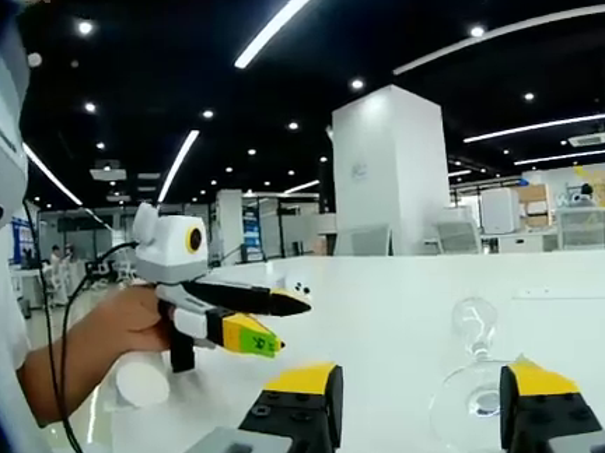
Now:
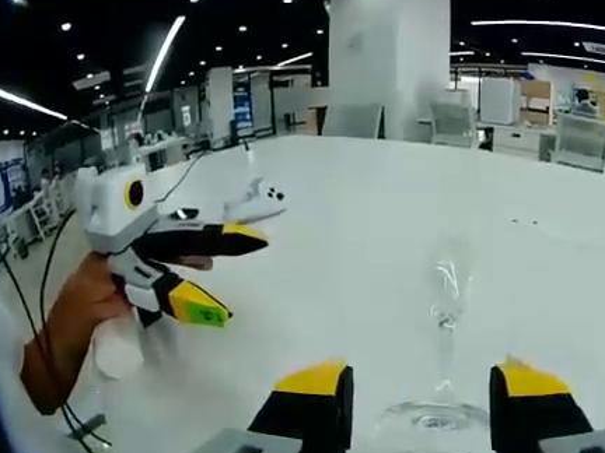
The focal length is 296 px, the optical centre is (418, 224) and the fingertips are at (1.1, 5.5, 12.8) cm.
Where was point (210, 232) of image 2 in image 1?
[258, 292]
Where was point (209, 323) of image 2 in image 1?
[259, 353]
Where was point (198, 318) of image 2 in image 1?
[249, 346]
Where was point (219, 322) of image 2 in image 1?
[270, 352]
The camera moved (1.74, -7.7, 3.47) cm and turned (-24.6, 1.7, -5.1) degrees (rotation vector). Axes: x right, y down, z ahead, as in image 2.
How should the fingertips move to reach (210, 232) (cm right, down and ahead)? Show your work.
In image 1: (258, 292)
Lens distortion: large, but it mostly cancels out here
Corrected for the turn = (258, 292) rotated by (24.6, -1.7, 5.1) degrees = (246, 148)
Shift in y = 148 - 232 = -84 px
Pixels from centre = 148 - 224 = -76 px
Depth = (focal length · move down - pixels from centre · move ahead) / shift = (296 · (-7.7) - (-76) · 3.47) / (-84) = (-2279.2 - (-263.72)) / (-84) = -2015.48 / (-84) = 24.0 cm
Right of the camera ≈ -20.4 cm
Down from the camera ≈ 0.8 cm
From the fingertips = (right, down, depth) - fingertips = (-20.4, 0.8, 24.0) - (1.1, 5.5, 12.8) = (-21.5, -4.7, 11.2) cm
Between the fingers? no
